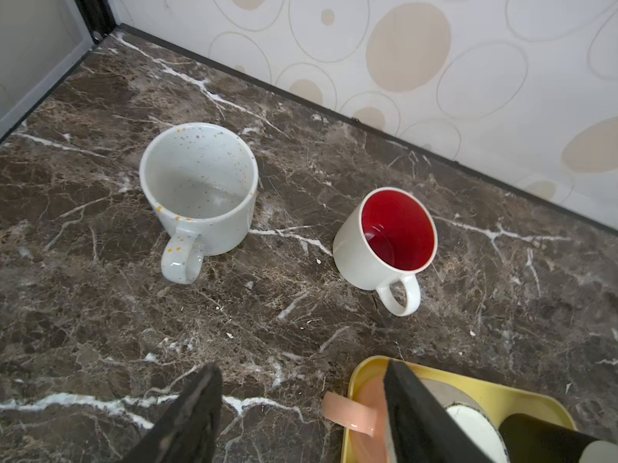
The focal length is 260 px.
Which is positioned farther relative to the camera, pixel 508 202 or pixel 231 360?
pixel 508 202

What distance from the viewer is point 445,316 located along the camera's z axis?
0.321 meters

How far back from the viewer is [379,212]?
0.289 m

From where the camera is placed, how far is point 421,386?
0.080 metres

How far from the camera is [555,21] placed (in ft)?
0.962

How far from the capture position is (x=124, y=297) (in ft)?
0.794

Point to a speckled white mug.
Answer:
(196, 188)

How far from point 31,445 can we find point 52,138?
0.274 metres

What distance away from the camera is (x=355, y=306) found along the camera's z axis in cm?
29.7

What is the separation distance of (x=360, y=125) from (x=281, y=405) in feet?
1.253

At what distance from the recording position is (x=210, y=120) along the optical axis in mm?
343

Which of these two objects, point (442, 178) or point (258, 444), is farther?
point (442, 178)

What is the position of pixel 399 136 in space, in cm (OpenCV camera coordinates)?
(15.6, -15.3, 45.1)

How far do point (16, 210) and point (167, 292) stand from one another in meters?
0.165

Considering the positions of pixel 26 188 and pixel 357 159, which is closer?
pixel 26 188

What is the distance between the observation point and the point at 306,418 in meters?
0.244

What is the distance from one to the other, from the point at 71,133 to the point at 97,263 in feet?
0.505

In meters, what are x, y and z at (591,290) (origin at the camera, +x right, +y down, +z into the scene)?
(0.429, 0.084, 0.401)
